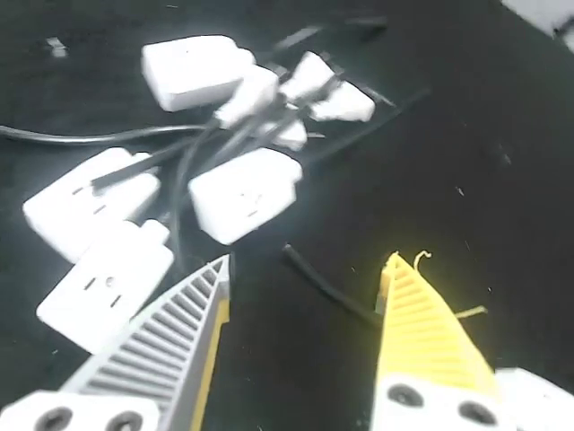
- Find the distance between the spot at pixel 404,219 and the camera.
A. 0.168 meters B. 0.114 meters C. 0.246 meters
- C
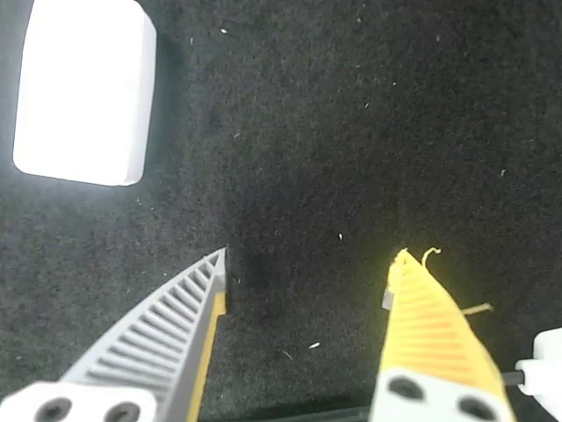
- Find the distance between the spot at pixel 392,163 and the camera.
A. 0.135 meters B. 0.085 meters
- A
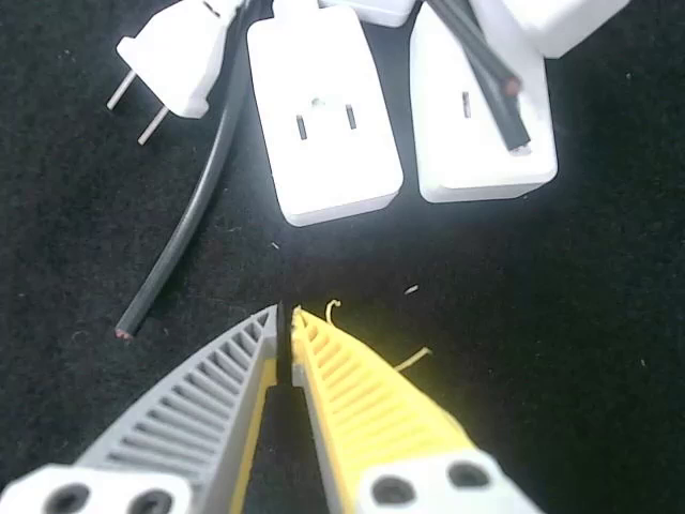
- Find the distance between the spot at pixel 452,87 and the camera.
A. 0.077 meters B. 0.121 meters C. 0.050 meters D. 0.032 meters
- B
